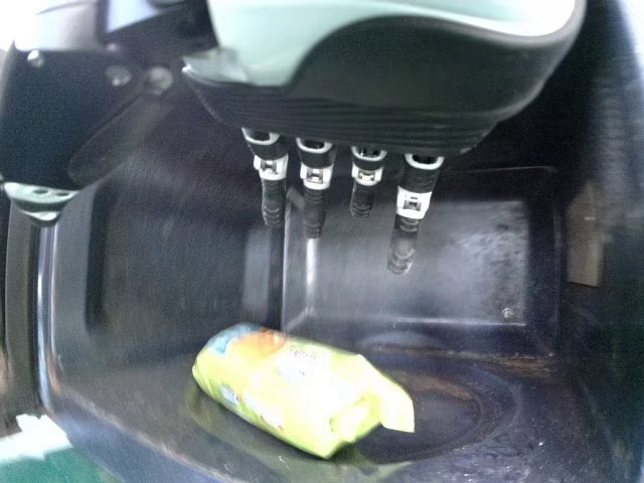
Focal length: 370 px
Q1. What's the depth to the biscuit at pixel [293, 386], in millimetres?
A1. Its depth is about 166 millimetres.

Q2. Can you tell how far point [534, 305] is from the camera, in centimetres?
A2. Maybe 29.9 centimetres.

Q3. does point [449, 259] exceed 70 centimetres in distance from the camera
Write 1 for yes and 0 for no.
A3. 0

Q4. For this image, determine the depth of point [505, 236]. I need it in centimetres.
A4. 32.8 centimetres.

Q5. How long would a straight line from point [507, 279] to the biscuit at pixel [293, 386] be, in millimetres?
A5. ~242 millimetres

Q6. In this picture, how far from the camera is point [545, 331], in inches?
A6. The depth is 11.1 inches.

